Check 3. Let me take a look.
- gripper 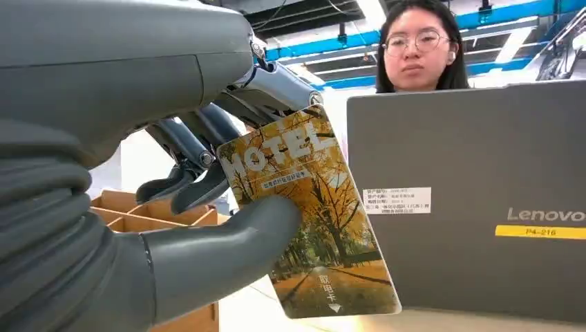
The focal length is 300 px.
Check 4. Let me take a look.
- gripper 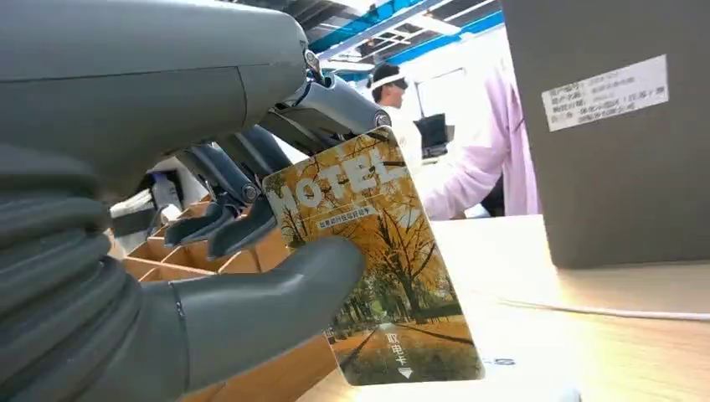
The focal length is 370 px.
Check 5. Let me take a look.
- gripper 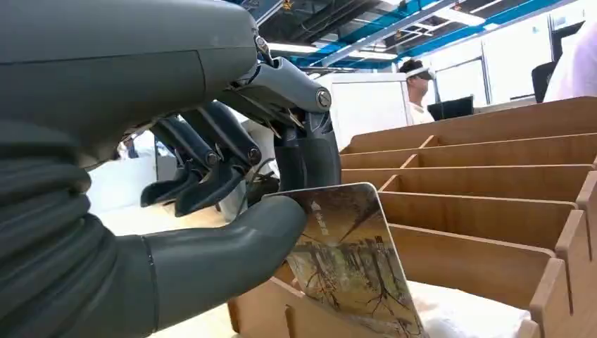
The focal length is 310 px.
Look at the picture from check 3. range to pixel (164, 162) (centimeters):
66.7
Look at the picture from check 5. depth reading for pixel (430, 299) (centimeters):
11.2
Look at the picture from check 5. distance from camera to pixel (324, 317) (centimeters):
12.0
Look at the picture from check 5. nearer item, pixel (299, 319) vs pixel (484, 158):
pixel (299, 319)
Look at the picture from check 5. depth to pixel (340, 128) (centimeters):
57.0
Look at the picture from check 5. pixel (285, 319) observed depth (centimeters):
15.0
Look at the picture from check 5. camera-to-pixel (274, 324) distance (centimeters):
16.4
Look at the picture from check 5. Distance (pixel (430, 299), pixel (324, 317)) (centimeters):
4.0
